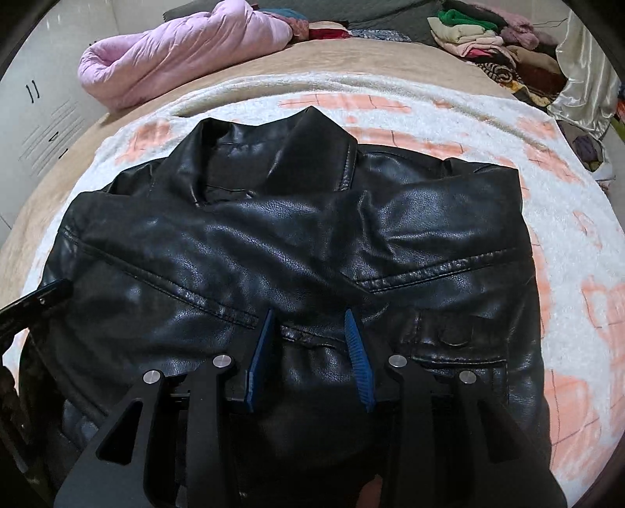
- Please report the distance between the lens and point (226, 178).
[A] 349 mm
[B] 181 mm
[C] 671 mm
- B
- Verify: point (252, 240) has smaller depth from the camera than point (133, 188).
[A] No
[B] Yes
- B
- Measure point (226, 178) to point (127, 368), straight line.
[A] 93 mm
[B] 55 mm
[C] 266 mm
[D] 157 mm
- D
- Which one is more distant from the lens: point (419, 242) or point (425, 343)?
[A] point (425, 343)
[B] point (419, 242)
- B
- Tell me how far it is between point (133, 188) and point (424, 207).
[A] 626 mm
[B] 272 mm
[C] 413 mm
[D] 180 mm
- B
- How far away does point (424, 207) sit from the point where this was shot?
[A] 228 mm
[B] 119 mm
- B
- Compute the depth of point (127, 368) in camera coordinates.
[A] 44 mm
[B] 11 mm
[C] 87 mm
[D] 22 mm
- C
